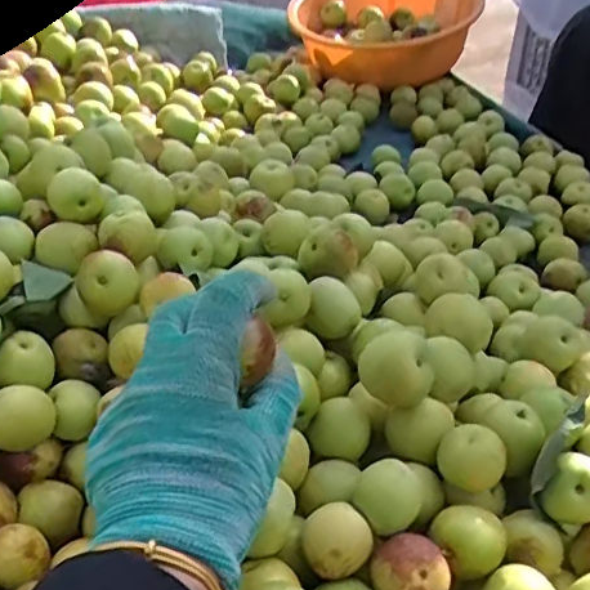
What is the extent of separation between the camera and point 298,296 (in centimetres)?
44.1

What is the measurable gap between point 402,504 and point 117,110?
0.575m

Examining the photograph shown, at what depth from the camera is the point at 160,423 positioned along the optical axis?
280 millimetres

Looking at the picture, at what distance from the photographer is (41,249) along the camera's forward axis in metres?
0.477

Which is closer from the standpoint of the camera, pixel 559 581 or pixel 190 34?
pixel 559 581

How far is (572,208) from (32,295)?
53.9 cm

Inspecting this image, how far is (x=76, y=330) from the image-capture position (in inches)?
18.21

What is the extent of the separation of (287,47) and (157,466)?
89.3 cm

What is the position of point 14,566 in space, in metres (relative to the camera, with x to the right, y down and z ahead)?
(-0.141, 0.136, 0.372)

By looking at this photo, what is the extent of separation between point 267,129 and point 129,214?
1.244ft

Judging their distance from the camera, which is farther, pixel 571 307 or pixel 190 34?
pixel 190 34

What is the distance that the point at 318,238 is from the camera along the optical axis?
0.483m

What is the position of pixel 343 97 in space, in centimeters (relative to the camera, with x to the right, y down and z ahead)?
(6.2, -25.5, 95.0)

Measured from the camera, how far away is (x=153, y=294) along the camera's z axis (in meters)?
0.448

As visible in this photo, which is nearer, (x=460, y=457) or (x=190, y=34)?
(x=460, y=457)

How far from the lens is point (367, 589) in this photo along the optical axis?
0.351 meters

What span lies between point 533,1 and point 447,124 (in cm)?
57.0

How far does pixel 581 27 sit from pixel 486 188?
1.424 ft

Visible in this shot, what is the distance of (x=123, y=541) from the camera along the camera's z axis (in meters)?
0.260

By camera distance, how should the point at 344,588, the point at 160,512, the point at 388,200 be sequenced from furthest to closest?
the point at 388,200
the point at 344,588
the point at 160,512

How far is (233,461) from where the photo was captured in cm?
28.0

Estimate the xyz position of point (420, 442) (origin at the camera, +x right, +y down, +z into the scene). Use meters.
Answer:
(0.069, 0.081, 0.406)

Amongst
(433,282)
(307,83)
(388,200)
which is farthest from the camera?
(307,83)
